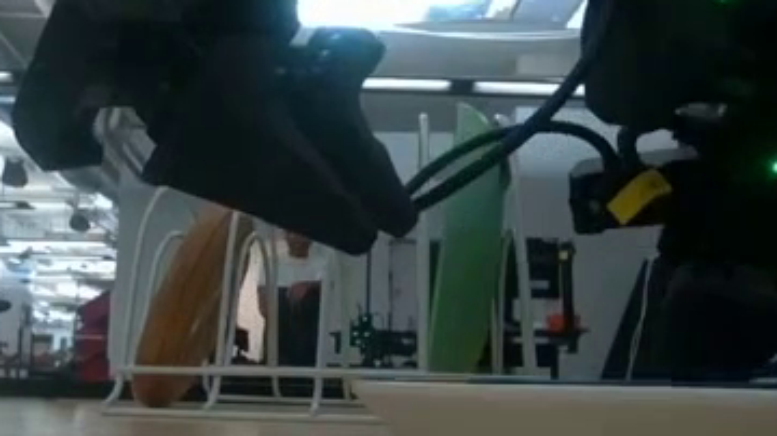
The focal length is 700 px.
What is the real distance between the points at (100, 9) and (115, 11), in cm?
0.4
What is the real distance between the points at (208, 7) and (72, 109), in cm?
7.3
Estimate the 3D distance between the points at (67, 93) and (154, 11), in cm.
3.4
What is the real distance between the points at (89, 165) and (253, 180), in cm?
5.5
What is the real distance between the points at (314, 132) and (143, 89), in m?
0.087
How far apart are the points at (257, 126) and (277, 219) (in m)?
0.033
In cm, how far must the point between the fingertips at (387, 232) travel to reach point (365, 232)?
2.1
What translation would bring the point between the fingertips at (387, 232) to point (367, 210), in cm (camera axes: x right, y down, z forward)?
-0.5, -1.1, 2.1
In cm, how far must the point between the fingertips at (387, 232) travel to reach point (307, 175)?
4.1
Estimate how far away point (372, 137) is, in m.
0.282
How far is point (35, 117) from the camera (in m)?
0.206
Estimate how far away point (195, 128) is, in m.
0.234
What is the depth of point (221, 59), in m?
0.216
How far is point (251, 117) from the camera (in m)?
0.232
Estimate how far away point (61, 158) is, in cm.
20.9
